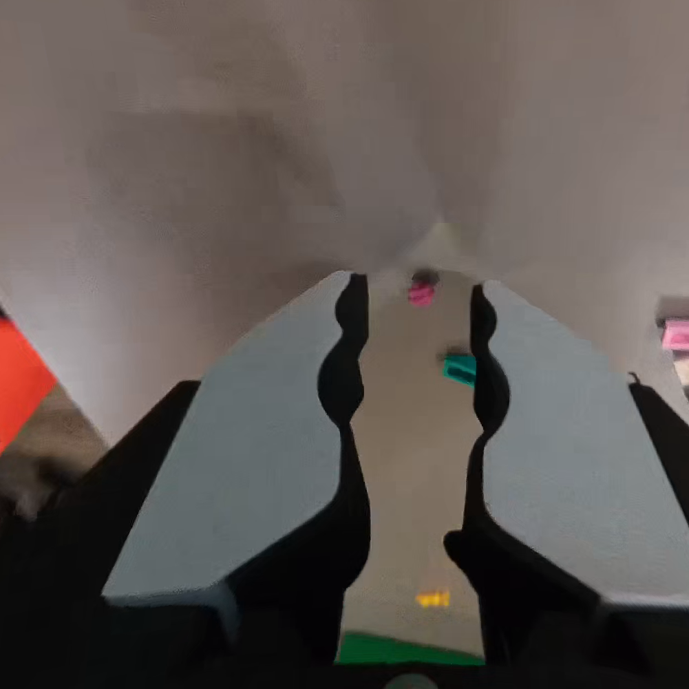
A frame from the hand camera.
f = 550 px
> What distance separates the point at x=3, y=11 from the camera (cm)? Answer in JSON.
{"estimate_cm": 13.0}
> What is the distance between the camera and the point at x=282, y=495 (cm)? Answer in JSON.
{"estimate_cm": 7.6}
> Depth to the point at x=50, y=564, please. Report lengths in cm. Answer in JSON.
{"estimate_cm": 7.1}
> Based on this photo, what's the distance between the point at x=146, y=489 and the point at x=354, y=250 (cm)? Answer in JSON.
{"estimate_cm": 9.2}
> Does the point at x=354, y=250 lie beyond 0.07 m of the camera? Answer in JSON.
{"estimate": true}
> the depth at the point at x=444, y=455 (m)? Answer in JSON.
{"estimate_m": 0.219}
